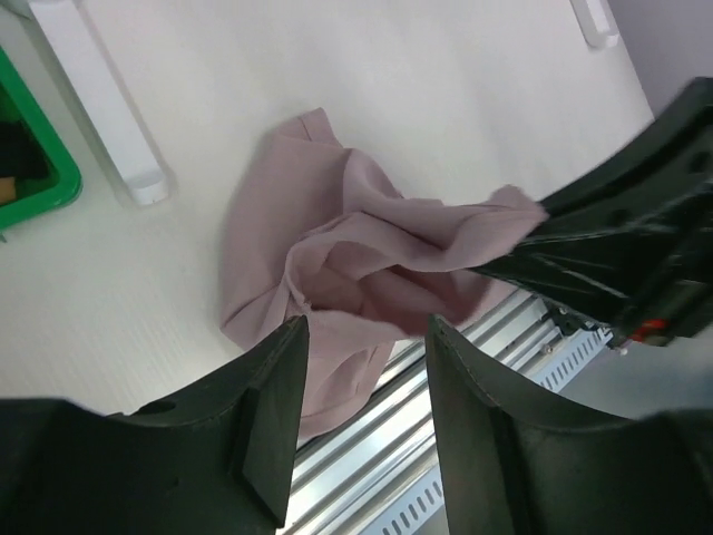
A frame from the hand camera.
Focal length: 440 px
Q: depth check: the surface at (282, 404) vs the surface at (559, 484), which is farther
A: surface at (282, 404)
Q: Which of the surface at (373, 439) or the surface at (238, 239) is the shorter distance from the camera?
A: surface at (238, 239)
Q: how far is the surface at (373, 439) from the surface at (238, 239) in real life
[inches] Leave out the unit.
A: 8.9
Q: Is the surface at (197, 347) further back in the scene than the surface at (248, 485)? (yes/no)
A: yes
Q: How far does the surface at (2, 291) lie from the point of view of this shot? [inches] Leave out the unit.
A: 11.9
Q: The surface at (248, 485) and the surface at (2, 291): distance? [inches] Leave out the unit.
A: 12.7
